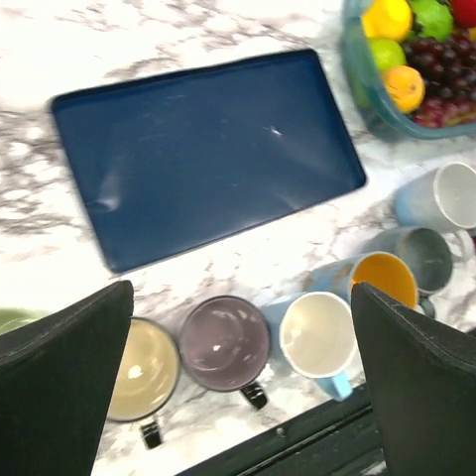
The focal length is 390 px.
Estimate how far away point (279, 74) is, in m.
0.540
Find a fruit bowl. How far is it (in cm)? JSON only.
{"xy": [390, 119], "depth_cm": 49.0}
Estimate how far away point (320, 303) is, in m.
0.391
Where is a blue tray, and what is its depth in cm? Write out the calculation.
Location: (185, 159)
Edge pixels: (183, 72), (238, 231)
Apparent size = sqrt((238 - 183)^2 + (231 - 72)^2) = 168 px
Actual size ≈ 21.7 cm
Depth = focal length * actual size / apparent size = 390 * 21.7 / 168 = 50.4 cm
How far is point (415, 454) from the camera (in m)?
0.092
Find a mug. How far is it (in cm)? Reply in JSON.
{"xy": [225, 336], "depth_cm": 42.0}
